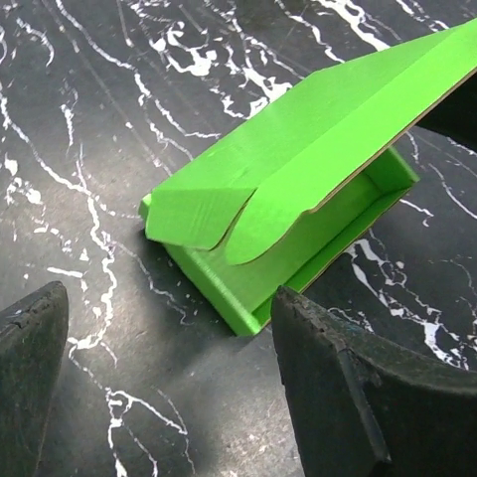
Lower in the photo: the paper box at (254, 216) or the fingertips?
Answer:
The fingertips.
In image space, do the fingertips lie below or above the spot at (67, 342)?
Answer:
Above.
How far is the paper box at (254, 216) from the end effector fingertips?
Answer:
Roughly 4.2 cm.
